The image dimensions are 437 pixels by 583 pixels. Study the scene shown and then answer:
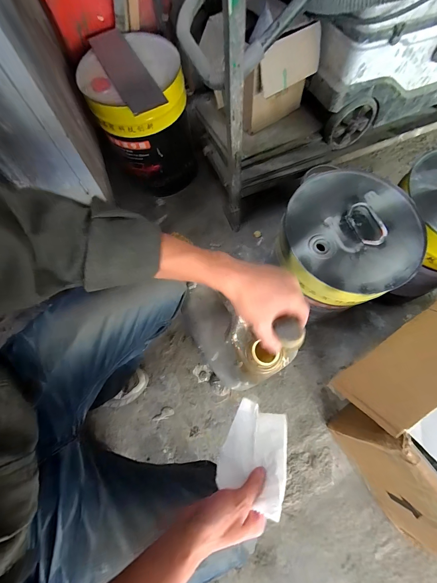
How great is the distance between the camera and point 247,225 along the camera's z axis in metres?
0.89

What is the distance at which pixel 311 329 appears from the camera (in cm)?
77.4

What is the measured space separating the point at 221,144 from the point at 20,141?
50.3 centimetres

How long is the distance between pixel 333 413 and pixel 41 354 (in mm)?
698

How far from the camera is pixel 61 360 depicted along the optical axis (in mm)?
399

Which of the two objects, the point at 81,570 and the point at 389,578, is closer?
the point at 81,570

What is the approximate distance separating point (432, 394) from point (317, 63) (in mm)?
804

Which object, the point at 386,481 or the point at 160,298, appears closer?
the point at 160,298

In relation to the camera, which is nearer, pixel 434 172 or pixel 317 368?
pixel 434 172

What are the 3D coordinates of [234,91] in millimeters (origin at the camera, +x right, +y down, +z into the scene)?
(30, -373, 484)

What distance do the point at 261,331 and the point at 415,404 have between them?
296 mm

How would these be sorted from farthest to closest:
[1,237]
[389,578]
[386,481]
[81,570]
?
[389,578] → [386,481] → [81,570] → [1,237]

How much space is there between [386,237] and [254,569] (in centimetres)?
78.1

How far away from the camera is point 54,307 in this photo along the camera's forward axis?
410 mm

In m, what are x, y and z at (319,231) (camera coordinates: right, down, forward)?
(0.195, -0.114, 0.499)

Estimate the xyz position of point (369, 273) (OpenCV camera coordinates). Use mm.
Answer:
(275, -32, 473)

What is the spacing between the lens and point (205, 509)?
0.31 metres

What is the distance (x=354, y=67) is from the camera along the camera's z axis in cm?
61.5

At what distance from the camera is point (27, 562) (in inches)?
12.30

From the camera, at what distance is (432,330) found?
0.50 m

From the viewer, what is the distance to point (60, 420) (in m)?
0.41

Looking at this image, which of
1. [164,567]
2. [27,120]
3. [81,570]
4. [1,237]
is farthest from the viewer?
[27,120]

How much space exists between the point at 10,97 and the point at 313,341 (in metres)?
0.84
